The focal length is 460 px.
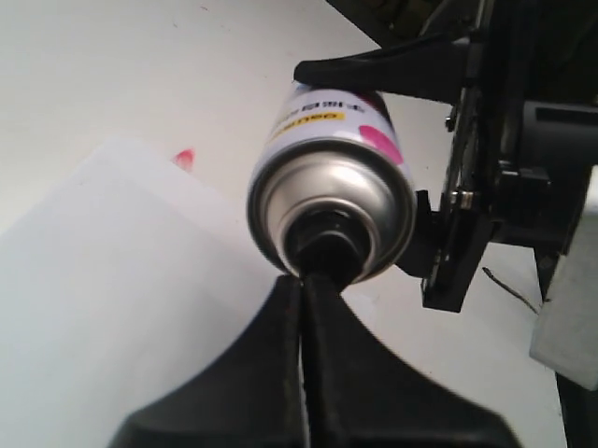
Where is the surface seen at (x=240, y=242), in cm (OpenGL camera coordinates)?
(-4.0, -2.8, -32.8)

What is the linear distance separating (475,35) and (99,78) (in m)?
0.273

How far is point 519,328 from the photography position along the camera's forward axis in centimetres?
47.1

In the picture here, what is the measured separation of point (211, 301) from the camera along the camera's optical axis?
28.6cm

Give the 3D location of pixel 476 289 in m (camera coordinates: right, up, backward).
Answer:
(0.180, -0.088, -0.467)

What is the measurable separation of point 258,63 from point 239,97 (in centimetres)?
7.7

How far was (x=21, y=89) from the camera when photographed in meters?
0.305

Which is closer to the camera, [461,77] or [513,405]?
[461,77]

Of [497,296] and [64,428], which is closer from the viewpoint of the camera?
[64,428]

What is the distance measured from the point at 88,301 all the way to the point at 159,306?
1.49 inches

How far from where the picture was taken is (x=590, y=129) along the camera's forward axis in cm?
18.3

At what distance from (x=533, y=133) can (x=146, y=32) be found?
349 millimetres

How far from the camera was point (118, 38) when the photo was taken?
0.389 metres

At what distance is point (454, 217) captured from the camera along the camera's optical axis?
8.33 inches

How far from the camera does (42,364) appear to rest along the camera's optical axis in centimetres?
21.6

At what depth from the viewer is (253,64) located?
0.487 m

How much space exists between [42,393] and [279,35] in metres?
0.463

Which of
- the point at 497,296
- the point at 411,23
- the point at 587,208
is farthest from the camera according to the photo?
the point at 411,23

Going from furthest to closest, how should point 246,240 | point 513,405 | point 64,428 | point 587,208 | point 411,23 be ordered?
point 411,23, point 513,405, point 246,240, point 64,428, point 587,208

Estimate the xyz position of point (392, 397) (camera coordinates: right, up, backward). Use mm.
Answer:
(13, -26, -63)

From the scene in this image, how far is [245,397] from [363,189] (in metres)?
0.100

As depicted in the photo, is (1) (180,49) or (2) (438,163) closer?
(1) (180,49)

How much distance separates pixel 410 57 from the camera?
0.197 metres
